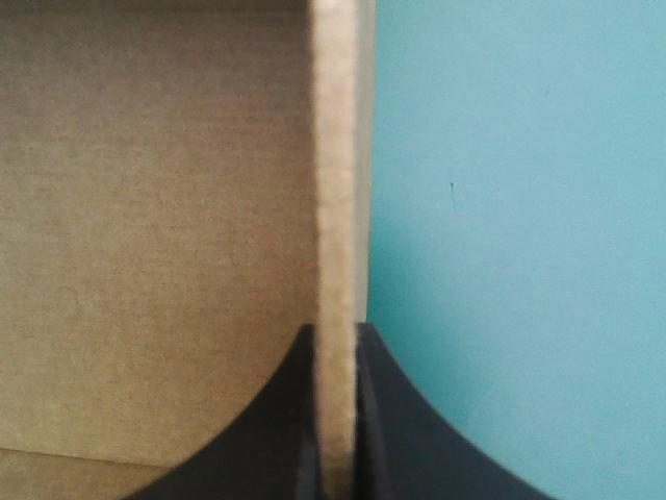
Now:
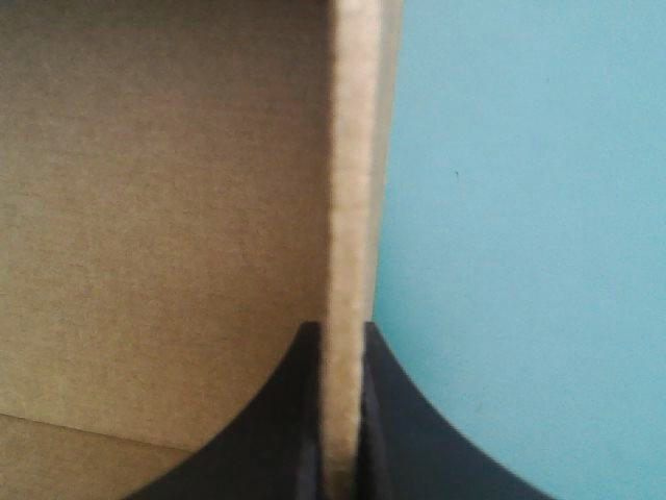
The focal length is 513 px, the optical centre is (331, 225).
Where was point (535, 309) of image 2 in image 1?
[517, 322]
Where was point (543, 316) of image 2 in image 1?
[525, 329]
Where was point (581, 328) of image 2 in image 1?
[563, 342]
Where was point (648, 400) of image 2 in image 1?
[633, 418]
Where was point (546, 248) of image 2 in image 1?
[530, 261]
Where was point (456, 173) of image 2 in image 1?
[442, 186]
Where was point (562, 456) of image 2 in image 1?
[541, 472]
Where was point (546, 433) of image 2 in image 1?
[525, 447]
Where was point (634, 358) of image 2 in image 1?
[618, 375]
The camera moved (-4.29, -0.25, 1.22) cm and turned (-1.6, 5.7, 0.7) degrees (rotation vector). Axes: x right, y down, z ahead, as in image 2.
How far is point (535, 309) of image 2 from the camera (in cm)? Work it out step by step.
Same point in image 1: (517, 322)
Lens distortion: small
Without the rotation = (517, 322) rotated by (1.6, -5.7, -0.7) degrees = (461, 303)
Disparity in x = 461 - 535 = -74 px
Pixels from centre = 461 - 331 = 130 px
Depth = (focal length × move right - pixels from centre × move ahead) / disparity = (513 × (-4.29) - 130 × 1.22) / (-74) = (-2200.77 - 158.6) / (-74) = -2359.37 / (-74) = 31.9 cm
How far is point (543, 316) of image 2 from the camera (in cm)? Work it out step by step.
Same point in image 1: (525, 329)
Lens distortion: small
Without the rotation = (525, 329) rotated by (1.6, -5.7, -0.7) degrees = (469, 309)
Disparity in x = 469 - 543 = -74 px
Pixels from centre = 469 - 331 = 138 px
Depth = (focal length × move right - pixels from centre × move ahead) / disparity = (513 × (-4.29) - 138 × 1.22) / (-74) = (-2200.77 - 168.36) / (-74) = -2369.13 / (-74) = 32.0 cm
